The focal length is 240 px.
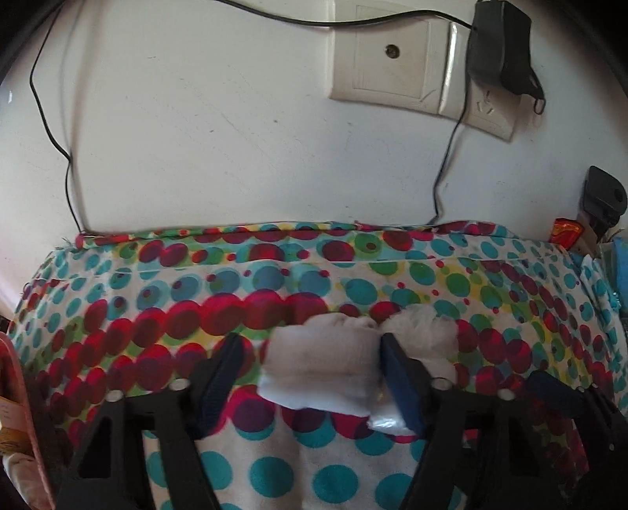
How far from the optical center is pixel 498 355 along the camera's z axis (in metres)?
0.134

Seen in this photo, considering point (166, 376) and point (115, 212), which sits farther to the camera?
point (115, 212)

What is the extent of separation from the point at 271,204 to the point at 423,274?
0.144 m

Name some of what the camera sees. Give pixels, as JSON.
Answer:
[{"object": "polka-dot cloth", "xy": [275, 479]}, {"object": "black adapter", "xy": [499, 47]}]

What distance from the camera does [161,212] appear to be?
19.9 cm

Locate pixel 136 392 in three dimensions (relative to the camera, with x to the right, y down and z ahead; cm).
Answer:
(-11.5, 8.1, 11.3)

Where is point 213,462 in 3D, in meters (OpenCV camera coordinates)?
(-0.053, 0.106, 0.093)

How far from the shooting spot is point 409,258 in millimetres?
196

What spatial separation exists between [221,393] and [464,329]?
16.6 centimetres

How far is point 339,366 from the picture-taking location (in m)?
0.098

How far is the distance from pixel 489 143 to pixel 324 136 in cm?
15.3

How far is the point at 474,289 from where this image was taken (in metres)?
0.172

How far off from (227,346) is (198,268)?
0.113 meters

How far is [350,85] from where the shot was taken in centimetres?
12.4

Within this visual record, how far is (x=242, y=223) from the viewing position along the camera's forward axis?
8.63 inches

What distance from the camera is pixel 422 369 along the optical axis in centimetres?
7.9

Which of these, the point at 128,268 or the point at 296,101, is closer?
the point at 296,101

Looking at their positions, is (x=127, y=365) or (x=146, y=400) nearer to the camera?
(x=146, y=400)
